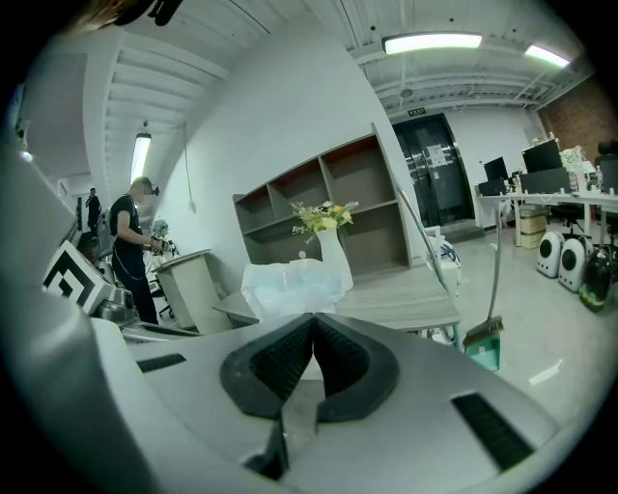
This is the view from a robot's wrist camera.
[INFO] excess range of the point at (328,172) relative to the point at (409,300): 29.4 cm
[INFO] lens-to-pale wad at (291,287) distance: 12.2 cm
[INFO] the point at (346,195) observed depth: 67.3 cm
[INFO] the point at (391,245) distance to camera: 63.0 cm
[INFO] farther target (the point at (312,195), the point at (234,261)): the point at (234,261)
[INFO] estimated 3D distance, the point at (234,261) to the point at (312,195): 93.9 cm
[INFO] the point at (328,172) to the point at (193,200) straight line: 166.5 cm
